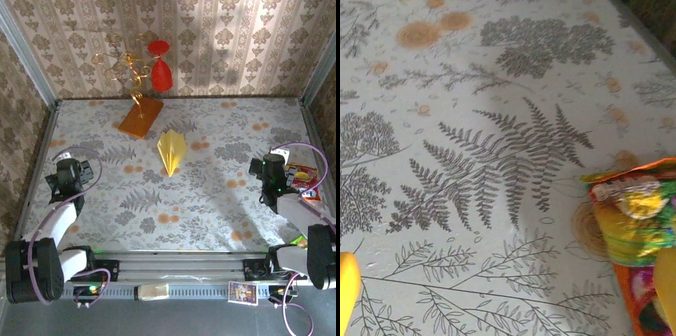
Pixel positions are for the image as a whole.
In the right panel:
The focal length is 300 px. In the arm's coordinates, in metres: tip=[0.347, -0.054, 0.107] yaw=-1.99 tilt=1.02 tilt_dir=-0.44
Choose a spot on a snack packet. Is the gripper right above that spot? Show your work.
Snack packet: pixel (673, 214)
Going straight down, the gripper lands at: (501, 303)
Error right in the picture ≈ 0.101 m
Error up in the picture ≈ 0.043 m
Picture right, in the arm's axes = (cos(yaw), sin(yaw)) = (cos(-1.99), sin(-1.99)) = (-0.407, -0.913)
Picture up, in the arm's axes = (-sin(yaw), cos(yaw)) = (0.913, -0.407)
Move = error right * picture right + error up * picture up = 0.101 * (-0.407, -0.913) + 0.043 * (0.913, -0.407) = (-0.002, -0.110) m
Goal = tip + move = (0.347, -0.054) + (-0.002, -0.110) = (0.345, -0.164) m
Distance to move = sqrt((-0.002)^2 + (-0.110)^2) = 0.110 m
Lined up (within 0.02 m)? 0.110 >= 0.02, so no
